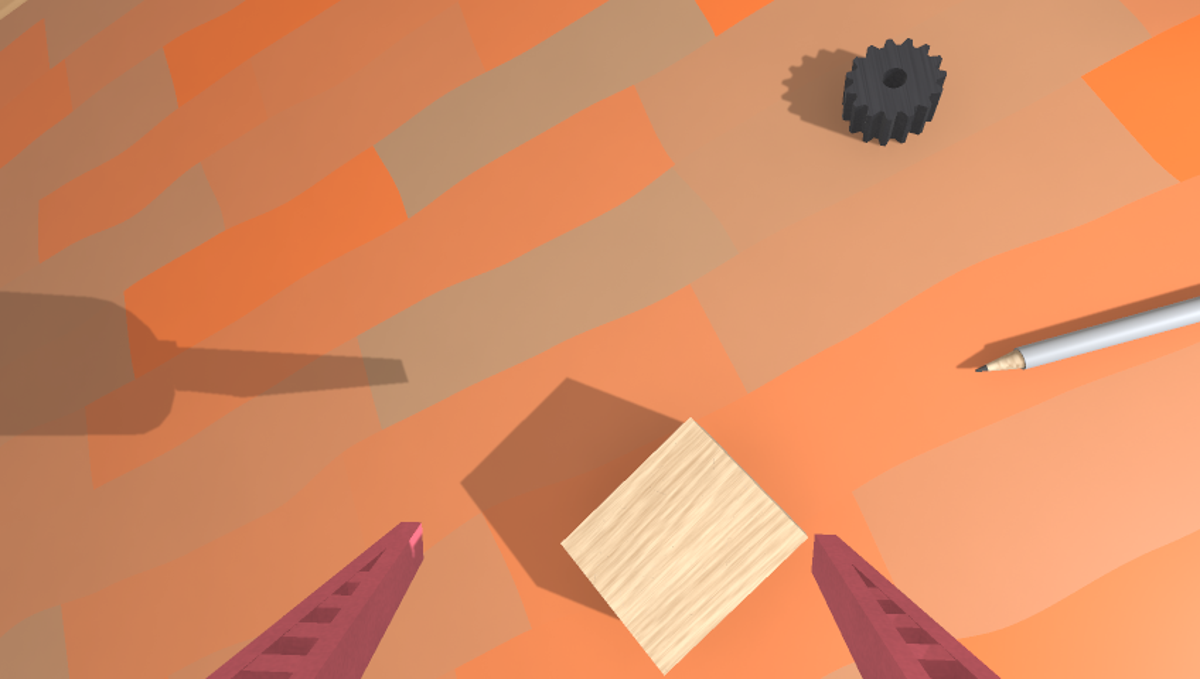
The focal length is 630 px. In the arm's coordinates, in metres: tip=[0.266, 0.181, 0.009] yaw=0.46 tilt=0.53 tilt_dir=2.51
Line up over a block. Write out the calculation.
Block: at (682, 543)
Where the gripper would land: (684, 531)
Gap right in the image ≈ -0.001 m
Gap up in the image ≈ -0.004 m
Image right, in the arm's axes = (cos(yaw), sin(yaw)) = (cos(0.46), sin(0.46)) = (0.896, 0.444)
Image up, in the arm's axes = (-sin(yaw), cos(yaw)) = (-0.444, 0.896)
Move = gap right × image right + gap up × image up = -0.001 × (0.896, 0.444) + (-0.004) × (-0.444, 0.896) = (0.001, -0.004) m
Target = tip + move = (0.266, 0.181) + (0.001, -0.004) = (0.267, 0.177) m
Length of the move = √(0.001² + (-0.004)²) = 0.004 m
Lined up before the move (within 0.02 m)? 0.004 < 0.02, so yes
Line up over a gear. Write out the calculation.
Gear: at (892, 105)
Where the gripper would land: (684, 531)
Gap right in the image ≈ 0.085 m
Gap up in the image ≈ 0.176 m
Image right, in the arm's axes = (cos(yaw), sin(yaw)) = (cos(0.46), sin(0.46)) = (0.896, 0.444)
Image up, in the arm's axes = (-sin(yaw), cos(yaw)) = (-0.444, 0.896)
Move = gap right × image right + gap up × image up = 0.085 × (0.896, 0.444) + 0.176 × (-0.444, 0.896) = (-0.002, 0.195) m
Target = tip + move = (0.266, 0.181) + (-0.002, 0.195) = (0.264, 0.376) m
Length of the move = √((-0.002)² + 0.195²) = 0.195 m
Lined up before the move (within 0.02 m)? 0.195 ≥ 0.02, so no
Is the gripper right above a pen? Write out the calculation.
Pen: at (1098, 337)
Where the gripper would land: (684, 531)
Gap right in the image ≈ 0.148 m
Gap up in the image ≈ 0.074 m
Image right, in the arm's axes = (cos(yaw), sin(yaw)) = (cos(0.46), sin(0.46)) = (0.896, 0.444)
Image up, in the arm's axes = (-sin(yaw), cos(yaw)) = (-0.444, 0.896)
Move = gap right × image right + gap up × image up = 0.148 × (0.896, 0.444) + 0.074 × (-0.444, 0.896) = (0.100, 0.132) m
Target = tip + move = (0.266, 0.181) + (0.100, 0.132) = (0.366, 0.313) m
Length of the move = √(0.100² + 0.132²) = 0.166 m
Lined up (within 0.02 m)? 0.166 ≥ 0.02, so no
